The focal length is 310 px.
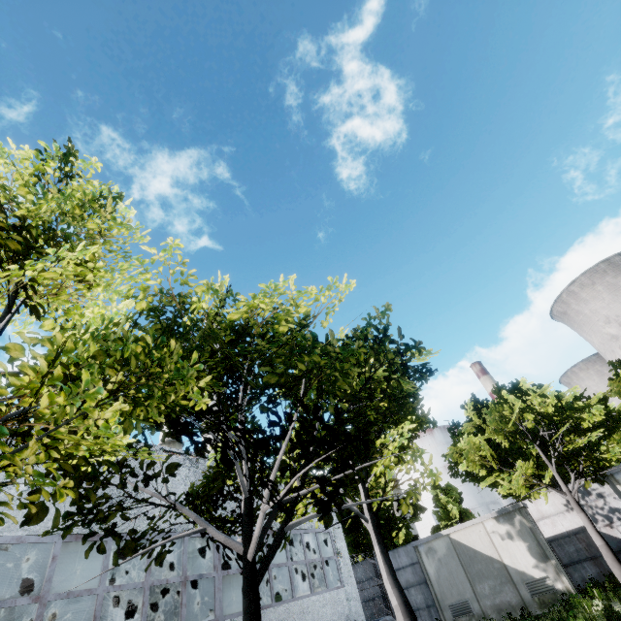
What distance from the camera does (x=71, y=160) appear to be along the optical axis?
5574 mm

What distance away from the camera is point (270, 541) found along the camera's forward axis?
1992 cm

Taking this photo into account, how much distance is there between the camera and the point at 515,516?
45.2ft

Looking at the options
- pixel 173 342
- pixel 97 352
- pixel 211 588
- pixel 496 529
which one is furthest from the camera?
pixel 211 588

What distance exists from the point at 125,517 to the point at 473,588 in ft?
50.9

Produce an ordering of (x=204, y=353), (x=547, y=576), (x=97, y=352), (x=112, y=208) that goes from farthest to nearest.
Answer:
(x=547, y=576), (x=112, y=208), (x=204, y=353), (x=97, y=352)

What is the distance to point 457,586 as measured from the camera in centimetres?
1381

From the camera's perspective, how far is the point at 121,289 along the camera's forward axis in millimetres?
5910

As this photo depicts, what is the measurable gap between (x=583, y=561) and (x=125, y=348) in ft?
70.8

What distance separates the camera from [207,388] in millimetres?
5828

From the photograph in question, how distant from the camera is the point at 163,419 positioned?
488 cm

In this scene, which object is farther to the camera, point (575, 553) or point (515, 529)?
point (575, 553)

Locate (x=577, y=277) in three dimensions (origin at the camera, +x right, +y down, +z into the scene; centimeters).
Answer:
(6489, -789, 7538)

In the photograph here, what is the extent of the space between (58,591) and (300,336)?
2825 centimetres

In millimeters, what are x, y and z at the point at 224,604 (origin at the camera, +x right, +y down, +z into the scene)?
(-5458, 18717, 19734)

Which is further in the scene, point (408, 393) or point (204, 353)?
point (408, 393)

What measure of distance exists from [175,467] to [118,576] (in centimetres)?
2397

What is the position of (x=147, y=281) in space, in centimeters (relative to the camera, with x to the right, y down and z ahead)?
(-297, -52, 564)

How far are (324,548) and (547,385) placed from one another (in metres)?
14.8

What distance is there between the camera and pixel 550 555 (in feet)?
41.4

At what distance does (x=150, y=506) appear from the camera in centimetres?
1035

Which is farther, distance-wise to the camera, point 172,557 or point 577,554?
point 172,557

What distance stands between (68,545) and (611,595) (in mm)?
22179
